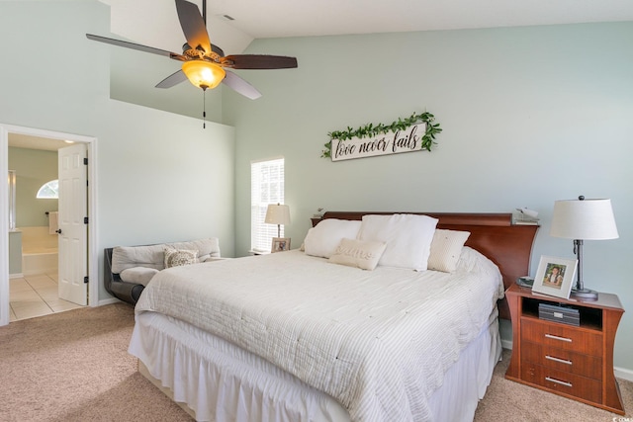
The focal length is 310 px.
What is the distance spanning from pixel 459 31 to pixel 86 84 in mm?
4217

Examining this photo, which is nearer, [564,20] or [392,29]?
[564,20]

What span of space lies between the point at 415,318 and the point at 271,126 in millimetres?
3893

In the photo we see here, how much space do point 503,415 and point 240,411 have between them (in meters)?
1.58

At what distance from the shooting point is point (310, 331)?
1337 mm

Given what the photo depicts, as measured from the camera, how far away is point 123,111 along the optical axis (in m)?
4.10

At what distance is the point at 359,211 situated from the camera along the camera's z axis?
146 inches

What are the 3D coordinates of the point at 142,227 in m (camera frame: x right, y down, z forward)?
(-2.38, 0.23, 4.30)

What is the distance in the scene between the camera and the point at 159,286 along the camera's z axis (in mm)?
2221

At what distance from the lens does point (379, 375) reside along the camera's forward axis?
1.14 meters

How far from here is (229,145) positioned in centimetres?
530

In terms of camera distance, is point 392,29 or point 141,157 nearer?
point 392,29

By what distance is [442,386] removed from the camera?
1521 millimetres

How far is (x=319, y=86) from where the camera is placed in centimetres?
412

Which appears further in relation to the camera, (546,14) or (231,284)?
(546,14)

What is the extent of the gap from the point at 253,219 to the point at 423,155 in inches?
115

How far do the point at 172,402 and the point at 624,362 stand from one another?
10.7ft

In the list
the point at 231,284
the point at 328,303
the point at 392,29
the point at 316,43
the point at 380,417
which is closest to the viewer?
the point at 380,417

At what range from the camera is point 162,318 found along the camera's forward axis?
2193mm

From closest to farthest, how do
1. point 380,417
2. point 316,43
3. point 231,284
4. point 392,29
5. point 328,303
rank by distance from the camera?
point 380,417 < point 328,303 < point 231,284 < point 392,29 < point 316,43

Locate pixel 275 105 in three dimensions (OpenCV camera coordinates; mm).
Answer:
(-607, -1564, 4648)

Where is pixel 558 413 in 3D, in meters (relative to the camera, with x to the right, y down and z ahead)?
(1.49, 1.25, 1.94)

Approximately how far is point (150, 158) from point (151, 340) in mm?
2933
